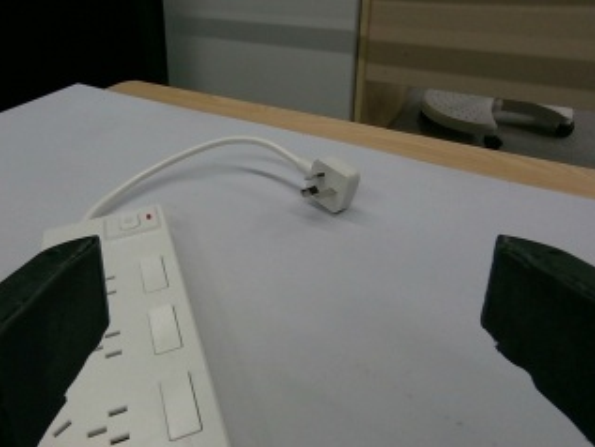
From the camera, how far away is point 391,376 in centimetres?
21.4

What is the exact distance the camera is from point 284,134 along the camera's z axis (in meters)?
0.449

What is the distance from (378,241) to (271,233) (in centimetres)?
7.8

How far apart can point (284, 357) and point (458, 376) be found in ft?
0.292

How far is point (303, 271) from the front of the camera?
27.6 centimetres

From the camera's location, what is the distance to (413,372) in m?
0.216

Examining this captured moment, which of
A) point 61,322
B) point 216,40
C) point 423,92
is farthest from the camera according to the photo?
point 423,92

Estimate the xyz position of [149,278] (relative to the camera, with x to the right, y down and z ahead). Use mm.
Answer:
(-87, 33, 233)

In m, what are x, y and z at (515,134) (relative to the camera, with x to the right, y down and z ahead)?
(0.915, -0.377, 1.813)

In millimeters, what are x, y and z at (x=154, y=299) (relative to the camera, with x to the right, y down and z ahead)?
(-80, 43, 221)

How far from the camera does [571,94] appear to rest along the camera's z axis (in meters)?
1.281

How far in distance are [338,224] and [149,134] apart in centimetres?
26.7

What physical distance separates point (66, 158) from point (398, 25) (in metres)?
1.232

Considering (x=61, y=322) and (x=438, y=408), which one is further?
(x=438, y=408)

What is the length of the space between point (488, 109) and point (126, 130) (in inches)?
67.38

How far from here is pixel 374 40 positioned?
1.399m

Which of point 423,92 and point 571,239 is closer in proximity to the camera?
point 571,239

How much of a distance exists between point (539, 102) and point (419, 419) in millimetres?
1402

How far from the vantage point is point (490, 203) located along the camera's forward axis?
33.9 centimetres

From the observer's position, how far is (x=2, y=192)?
35.9 cm

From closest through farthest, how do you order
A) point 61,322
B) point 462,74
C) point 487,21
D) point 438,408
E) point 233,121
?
point 61,322, point 438,408, point 233,121, point 487,21, point 462,74

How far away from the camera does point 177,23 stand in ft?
5.092

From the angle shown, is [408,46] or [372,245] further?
[408,46]
